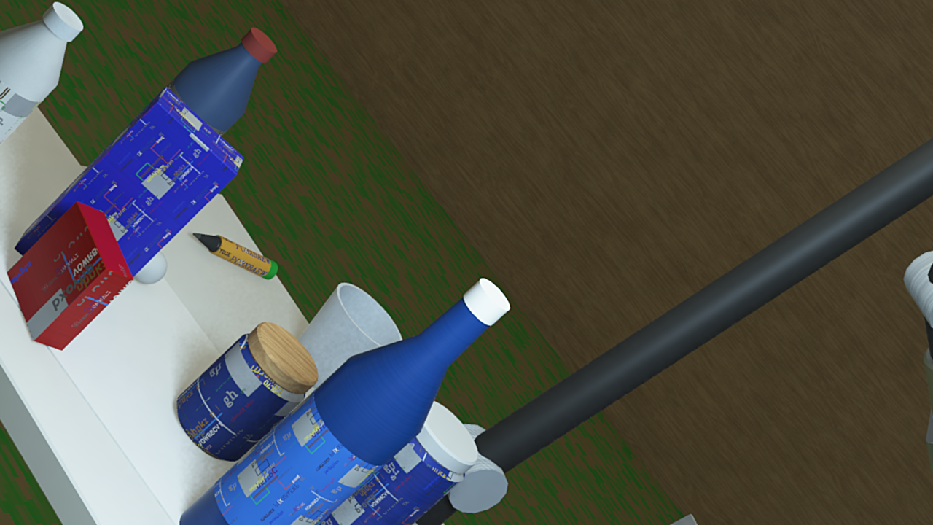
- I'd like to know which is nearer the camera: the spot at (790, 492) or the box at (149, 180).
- The box at (149, 180).
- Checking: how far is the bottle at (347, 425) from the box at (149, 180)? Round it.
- 1 foot.
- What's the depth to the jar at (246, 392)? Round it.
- 6 feet.
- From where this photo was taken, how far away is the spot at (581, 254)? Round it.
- 16 feet.
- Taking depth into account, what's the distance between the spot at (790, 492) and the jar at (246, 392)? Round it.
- 11 feet.
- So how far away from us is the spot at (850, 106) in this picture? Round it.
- 15 feet.
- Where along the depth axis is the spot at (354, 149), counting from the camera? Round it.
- 16 feet.
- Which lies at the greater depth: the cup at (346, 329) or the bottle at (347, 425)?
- The cup.
